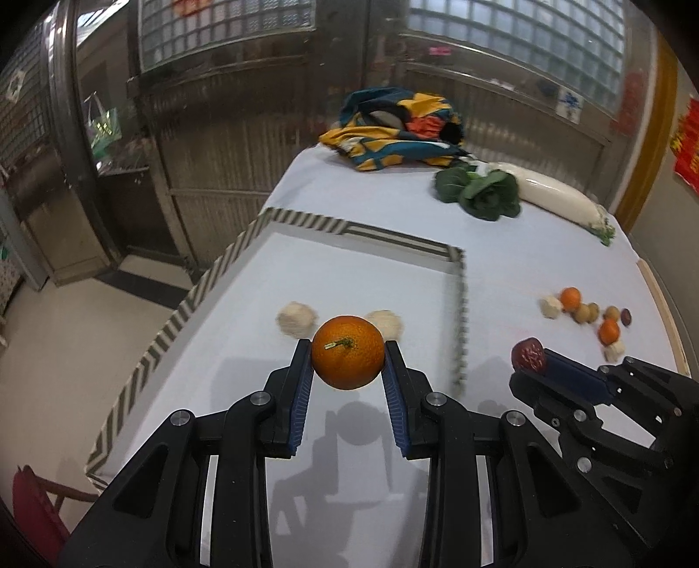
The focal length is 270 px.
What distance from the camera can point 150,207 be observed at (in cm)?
108.7

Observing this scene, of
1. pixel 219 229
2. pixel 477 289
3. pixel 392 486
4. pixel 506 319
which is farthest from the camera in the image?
pixel 219 229

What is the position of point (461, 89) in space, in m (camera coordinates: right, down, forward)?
(0.273, -0.464, 0.469)

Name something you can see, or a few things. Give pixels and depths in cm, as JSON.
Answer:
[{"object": "striped tray", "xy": [184, 313], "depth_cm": 19.7}, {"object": "orange", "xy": [348, 352], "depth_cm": 10.1}]

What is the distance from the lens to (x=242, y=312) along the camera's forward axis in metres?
0.236

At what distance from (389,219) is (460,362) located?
8.98 inches

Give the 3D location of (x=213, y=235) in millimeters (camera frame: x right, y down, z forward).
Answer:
(-547, -207, 1004)

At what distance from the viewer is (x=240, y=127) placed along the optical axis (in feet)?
2.130

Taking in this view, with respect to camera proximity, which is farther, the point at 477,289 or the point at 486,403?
the point at 477,289

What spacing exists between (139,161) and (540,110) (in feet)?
5.064

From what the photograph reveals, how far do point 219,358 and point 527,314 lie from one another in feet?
1.021

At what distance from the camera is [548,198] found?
0.399 m

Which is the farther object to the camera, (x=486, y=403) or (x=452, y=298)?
(x=452, y=298)

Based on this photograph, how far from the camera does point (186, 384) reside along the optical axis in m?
0.181

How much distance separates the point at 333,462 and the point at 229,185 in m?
0.894

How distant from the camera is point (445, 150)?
44.9 centimetres

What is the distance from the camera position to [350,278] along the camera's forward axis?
0.271m

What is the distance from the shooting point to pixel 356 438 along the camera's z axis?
0.167 metres
